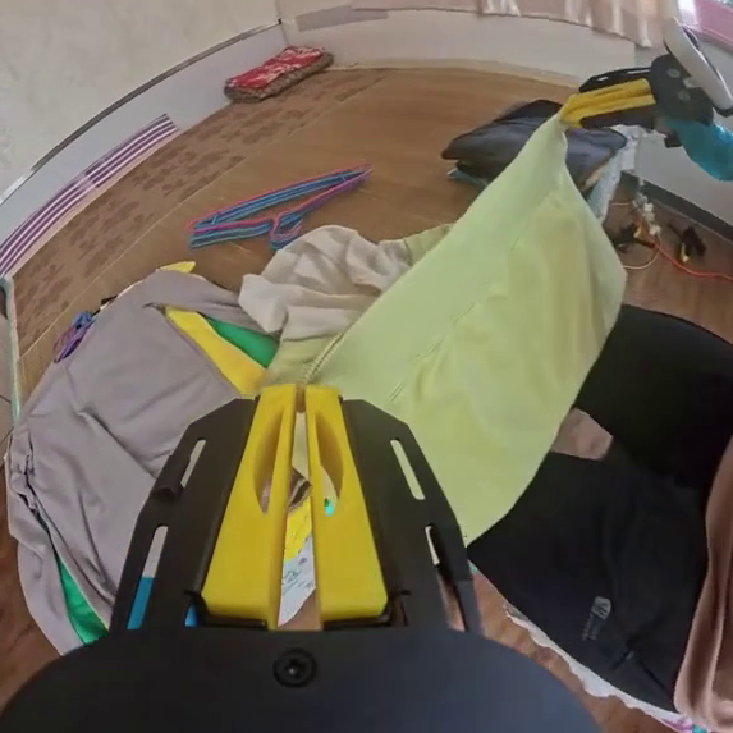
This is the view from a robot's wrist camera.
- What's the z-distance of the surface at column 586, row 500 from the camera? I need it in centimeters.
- 39.3 centimeters.
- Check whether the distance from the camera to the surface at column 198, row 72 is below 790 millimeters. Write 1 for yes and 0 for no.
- 0
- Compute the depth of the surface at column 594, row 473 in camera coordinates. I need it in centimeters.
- 42.4 centimeters.
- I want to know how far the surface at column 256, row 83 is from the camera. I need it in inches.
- 72.2 inches.
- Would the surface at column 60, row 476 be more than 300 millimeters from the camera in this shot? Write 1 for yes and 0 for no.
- 1
